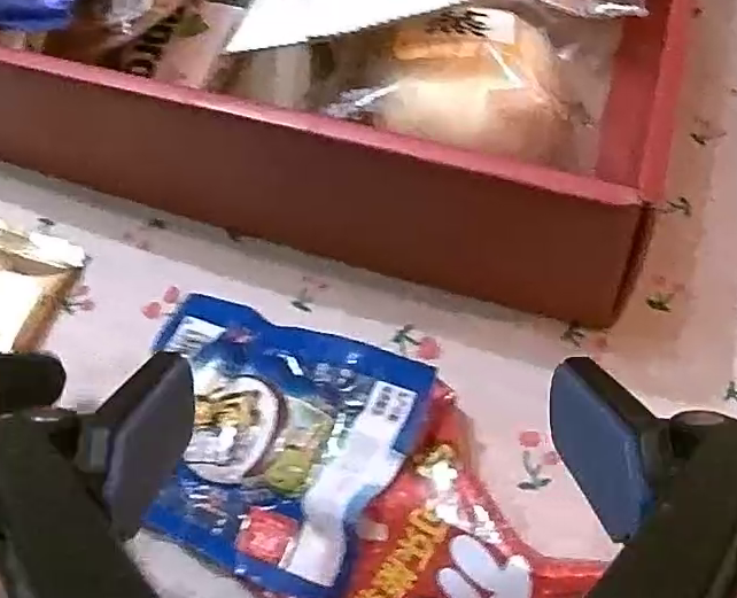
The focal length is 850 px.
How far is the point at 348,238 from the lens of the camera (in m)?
0.244

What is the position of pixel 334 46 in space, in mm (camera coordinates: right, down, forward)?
(-10, -77, 253)

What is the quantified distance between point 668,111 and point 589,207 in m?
0.032

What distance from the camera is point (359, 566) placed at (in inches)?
7.98

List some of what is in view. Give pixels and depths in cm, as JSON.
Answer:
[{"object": "red bag", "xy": [455, 549], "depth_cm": 19.5}, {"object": "blue snack bag", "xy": [294, 445], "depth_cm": 21.5}]

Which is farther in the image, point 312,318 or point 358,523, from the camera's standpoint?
point 312,318

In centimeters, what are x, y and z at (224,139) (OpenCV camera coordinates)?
(-3.8, -4.1, 21.9)

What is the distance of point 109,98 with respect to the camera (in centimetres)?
22.2

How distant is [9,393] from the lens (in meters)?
0.210

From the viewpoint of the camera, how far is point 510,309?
0.248m

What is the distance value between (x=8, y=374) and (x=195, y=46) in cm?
13.5

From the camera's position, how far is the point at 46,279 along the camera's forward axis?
26.8cm

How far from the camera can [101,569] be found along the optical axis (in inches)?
2.58

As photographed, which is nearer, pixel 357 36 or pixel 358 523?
pixel 358 523

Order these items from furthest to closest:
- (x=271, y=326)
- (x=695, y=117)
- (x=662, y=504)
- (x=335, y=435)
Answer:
(x=695, y=117) → (x=271, y=326) → (x=335, y=435) → (x=662, y=504)

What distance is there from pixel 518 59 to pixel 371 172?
0.202 feet

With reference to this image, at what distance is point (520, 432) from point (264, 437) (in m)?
0.069

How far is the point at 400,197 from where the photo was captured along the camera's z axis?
0.213 m
